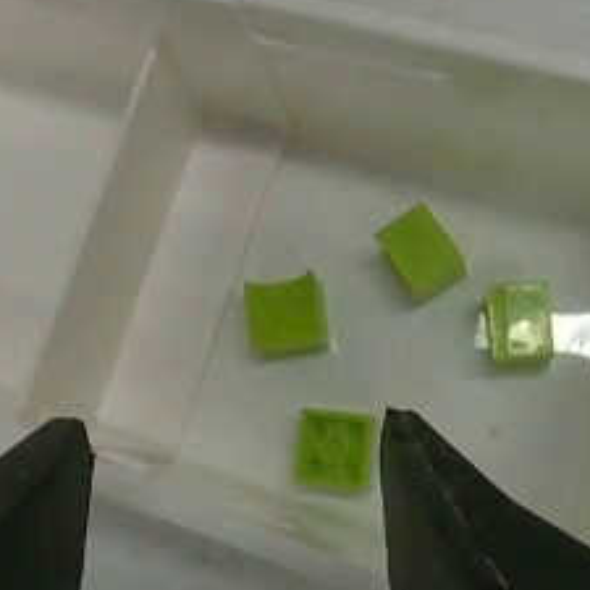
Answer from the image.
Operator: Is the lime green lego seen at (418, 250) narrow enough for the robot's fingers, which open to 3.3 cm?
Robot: yes
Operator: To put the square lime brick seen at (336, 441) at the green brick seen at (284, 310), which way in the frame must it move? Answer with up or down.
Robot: up
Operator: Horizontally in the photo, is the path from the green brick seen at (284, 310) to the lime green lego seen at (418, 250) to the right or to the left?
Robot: right
